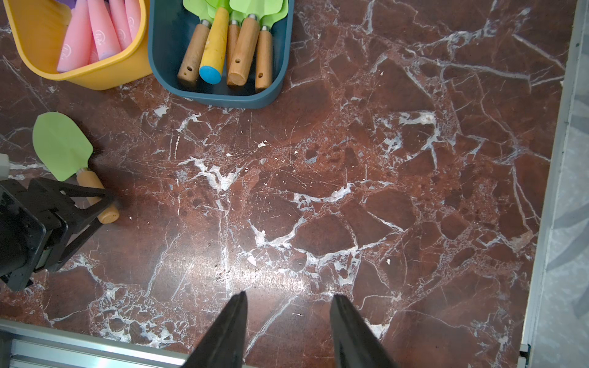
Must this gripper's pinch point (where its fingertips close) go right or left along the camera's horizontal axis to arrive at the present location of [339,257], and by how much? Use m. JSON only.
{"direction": "right", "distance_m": 0.075}

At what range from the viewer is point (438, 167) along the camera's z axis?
296 mm

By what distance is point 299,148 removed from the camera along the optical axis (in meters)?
0.303

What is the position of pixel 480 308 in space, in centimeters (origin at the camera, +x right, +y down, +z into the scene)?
(27.7, 16.5, 29.7)

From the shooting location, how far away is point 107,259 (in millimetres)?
318

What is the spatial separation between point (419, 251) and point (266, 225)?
226mm

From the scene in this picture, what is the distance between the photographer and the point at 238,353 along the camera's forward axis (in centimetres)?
8.2

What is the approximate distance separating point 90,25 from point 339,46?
33.6 cm

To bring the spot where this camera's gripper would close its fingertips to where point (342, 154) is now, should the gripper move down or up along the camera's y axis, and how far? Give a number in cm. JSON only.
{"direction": "up", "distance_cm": 9.2}

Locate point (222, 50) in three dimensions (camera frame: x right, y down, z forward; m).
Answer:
(-0.080, -0.154, 0.254)

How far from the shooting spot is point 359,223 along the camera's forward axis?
11.89 inches

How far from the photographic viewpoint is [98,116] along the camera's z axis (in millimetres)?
314

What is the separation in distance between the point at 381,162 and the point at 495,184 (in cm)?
16.3

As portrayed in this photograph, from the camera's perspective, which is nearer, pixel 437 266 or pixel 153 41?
pixel 153 41

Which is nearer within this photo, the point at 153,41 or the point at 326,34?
the point at 153,41

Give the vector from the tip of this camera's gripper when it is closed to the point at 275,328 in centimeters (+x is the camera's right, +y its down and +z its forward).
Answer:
(-1.8, 14.9, 21.4)

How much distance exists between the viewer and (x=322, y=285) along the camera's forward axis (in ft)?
1.002

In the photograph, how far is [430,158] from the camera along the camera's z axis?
0.972 feet

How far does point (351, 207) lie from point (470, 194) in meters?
0.169

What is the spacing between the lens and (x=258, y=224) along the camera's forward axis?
1.009ft

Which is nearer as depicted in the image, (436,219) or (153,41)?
(153,41)

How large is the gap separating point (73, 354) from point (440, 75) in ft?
2.214

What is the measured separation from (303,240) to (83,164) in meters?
0.345

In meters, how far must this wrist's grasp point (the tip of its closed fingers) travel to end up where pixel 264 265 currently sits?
0.224

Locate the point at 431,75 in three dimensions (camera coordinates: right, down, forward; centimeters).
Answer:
(20.5, -14.5, 29.4)
